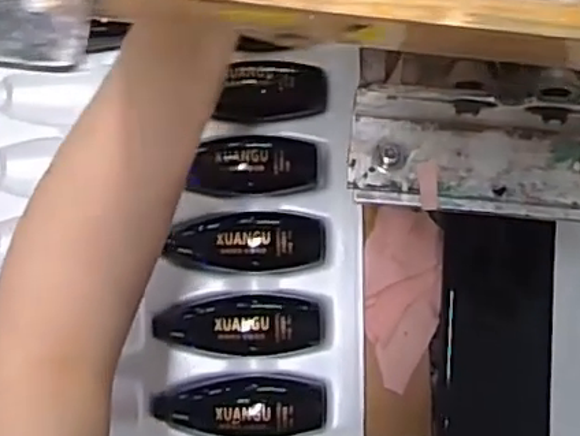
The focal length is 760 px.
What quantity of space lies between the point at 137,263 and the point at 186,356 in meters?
0.139

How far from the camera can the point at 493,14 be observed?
0.203 metres

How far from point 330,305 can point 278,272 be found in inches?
1.55

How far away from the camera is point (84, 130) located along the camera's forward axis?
0.331 metres

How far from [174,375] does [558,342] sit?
0.238m

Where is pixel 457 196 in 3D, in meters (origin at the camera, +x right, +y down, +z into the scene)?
(0.079, -0.010, 0.358)

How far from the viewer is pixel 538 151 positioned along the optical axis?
36.0 cm

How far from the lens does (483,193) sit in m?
0.357

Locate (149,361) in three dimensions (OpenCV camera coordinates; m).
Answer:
(-0.089, 0.091, 0.485)

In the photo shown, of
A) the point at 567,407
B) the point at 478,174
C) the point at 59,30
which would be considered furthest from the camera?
the point at 567,407

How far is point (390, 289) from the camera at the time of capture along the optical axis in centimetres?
48.7

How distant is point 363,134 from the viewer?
14.33 inches

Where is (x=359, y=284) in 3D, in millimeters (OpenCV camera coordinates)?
(44, 42, 482)

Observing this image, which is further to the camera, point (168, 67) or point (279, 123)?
point (279, 123)

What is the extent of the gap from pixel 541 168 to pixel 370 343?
0.587ft

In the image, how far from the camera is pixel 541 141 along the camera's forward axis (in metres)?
0.360

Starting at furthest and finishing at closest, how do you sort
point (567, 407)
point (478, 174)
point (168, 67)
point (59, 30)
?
1. point (567, 407)
2. point (478, 174)
3. point (168, 67)
4. point (59, 30)

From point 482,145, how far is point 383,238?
141 mm

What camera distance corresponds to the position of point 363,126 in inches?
14.35

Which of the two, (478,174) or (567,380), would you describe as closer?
(478,174)

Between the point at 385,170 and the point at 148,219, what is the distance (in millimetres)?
112

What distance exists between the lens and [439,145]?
1.184 ft

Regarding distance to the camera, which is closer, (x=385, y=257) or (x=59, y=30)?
(x=59, y=30)
